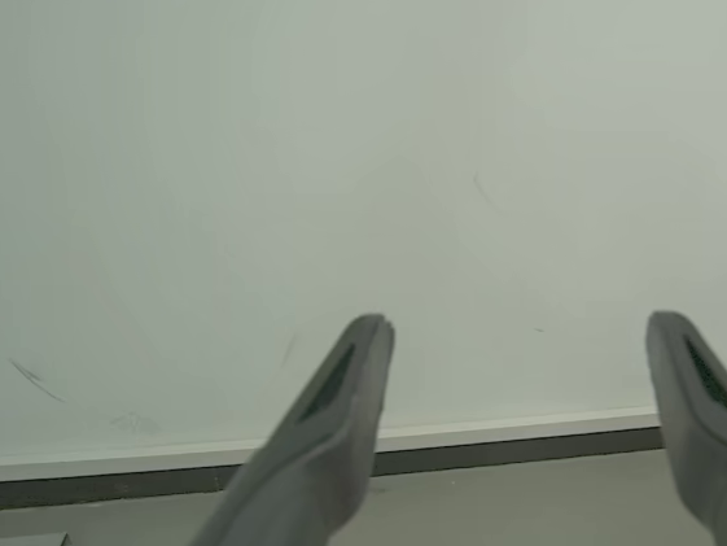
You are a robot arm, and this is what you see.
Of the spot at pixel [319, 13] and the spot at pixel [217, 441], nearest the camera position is the spot at pixel [319, 13].
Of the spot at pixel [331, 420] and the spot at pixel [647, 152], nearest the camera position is the spot at pixel [331, 420].
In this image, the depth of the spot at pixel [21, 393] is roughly 76.0 centimetres.
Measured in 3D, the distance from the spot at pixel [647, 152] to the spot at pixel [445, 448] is 42.8 centimetres.
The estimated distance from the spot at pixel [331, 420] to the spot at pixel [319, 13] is 54.6 centimetres.
